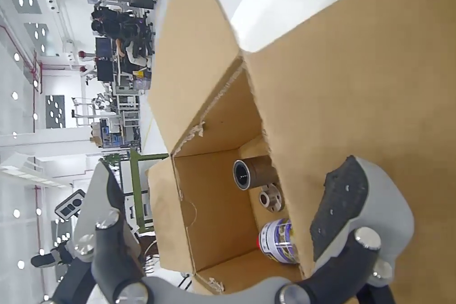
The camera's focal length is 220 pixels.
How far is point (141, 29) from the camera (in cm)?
366.7
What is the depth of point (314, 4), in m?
0.27
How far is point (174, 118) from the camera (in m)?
0.33
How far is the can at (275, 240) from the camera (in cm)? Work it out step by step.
Physical size ~ 5.8 cm
Edges: (272, 222), (280, 262)
Size in the image = sqrt((280 - 272)**2 + (262 - 222)**2) = 41 px
Distance from the camera = focal length * physical size / size in the image = 220 * 5.8 / 41 = 31.1 cm
